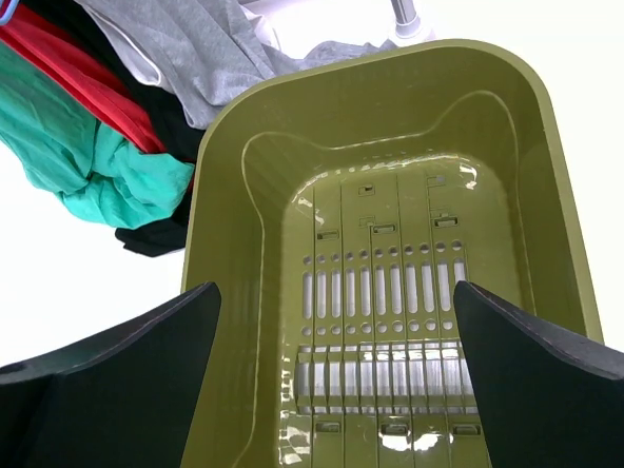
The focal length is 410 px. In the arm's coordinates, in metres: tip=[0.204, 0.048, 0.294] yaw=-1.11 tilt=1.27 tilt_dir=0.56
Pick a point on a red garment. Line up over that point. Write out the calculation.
Red garment: at (45, 45)
Where the gripper would land: (420, 362)
Offset right in the picture ≈ -0.264 m
Offset up in the picture ≈ 0.240 m
Picture right, in the arm's axes = (cos(yaw), sin(yaw)) = (cos(-1.11), sin(-1.11)) = (0.445, -0.896)
Picture up, in the arm's axes = (-sin(yaw), cos(yaw)) = (0.896, 0.445)
Move = offset right × picture right + offset up × picture up = -0.264 × (0.445, -0.896) + 0.240 × (0.896, 0.445) = (0.098, 0.343) m
Target = tip + move = (0.204, 0.048) + (0.098, 0.343) = (0.302, 0.391) m
Distance to move = √(0.098² + 0.343²) = 0.357 m
Lined up before moving (within 0.02 m)? 0.357 ≥ 0.02, so no
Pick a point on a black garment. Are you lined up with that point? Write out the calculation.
Black garment: at (155, 239)
Where the gripper would land: (420, 362)
Offset right in the picture ≈ -0.328 m
Offset up in the picture ≈ 0.162 m
Picture right, in the arm's axes = (cos(yaw), sin(yaw)) = (cos(-1.11), sin(-1.11)) = (0.445, -0.896)
Picture up, in the arm's axes = (-sin(yaw), cos(yaw)) = (0.896, 0.445)
Move = offset right × picture right + offset up × picture up = -0.328 × (0.445, -0.896) + 0.162 × (0.896, 0.445) = (-0.001, 0.366) m
Target = tip + move = (0.204, 0.048) + (-0.001, 0.366) = (0.203, 0.414) m
Distance to move = √((-0.001)² + 0.366²) = 0.366 m
Lined up (within 0.02 m)? 0.366 ≥ 0.02, so no
